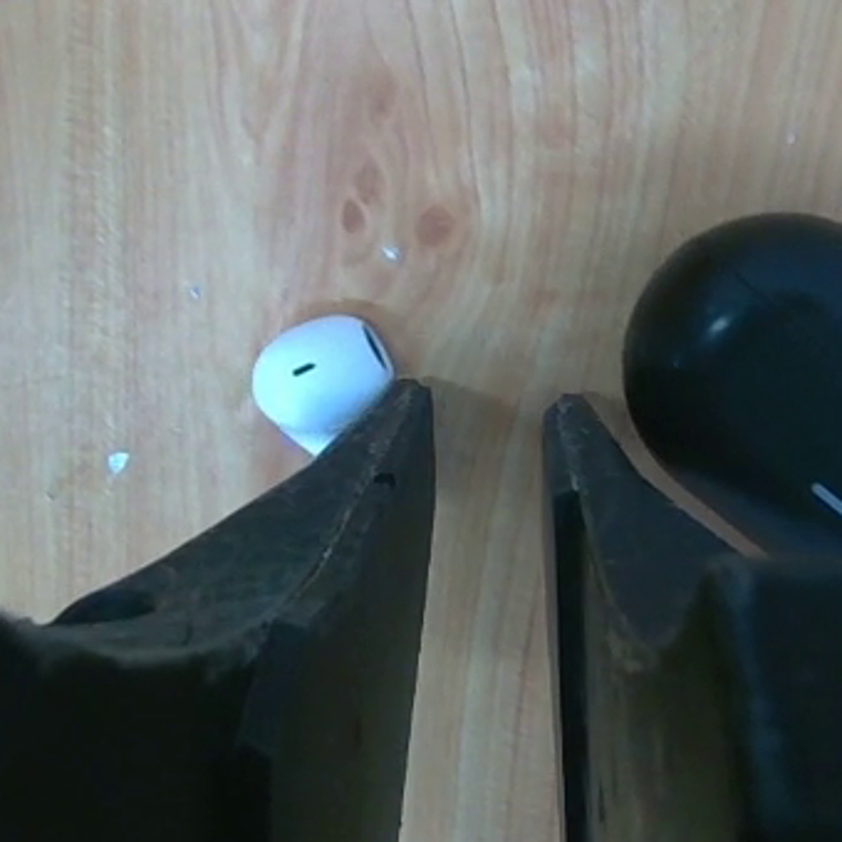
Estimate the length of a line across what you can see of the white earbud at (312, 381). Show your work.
Actual size ≈ 1.9 cm
Opposite edges: (271, 419), (371, 330)
Apparent size = √((371 - 271)² + (419 - 330)²) = 134 px
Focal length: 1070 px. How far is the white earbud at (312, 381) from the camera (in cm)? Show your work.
Depth = focal length · actual size / apparent size = 1070 · 1.9 / 134 = 15.2 cm
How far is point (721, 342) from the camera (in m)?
0.128
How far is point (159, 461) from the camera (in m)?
0.154
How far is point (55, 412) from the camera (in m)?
0.153
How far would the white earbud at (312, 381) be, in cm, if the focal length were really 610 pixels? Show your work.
Depth = focal length · actual size / apparent size = 610 · 1.9 / 134 = 8.6 cm
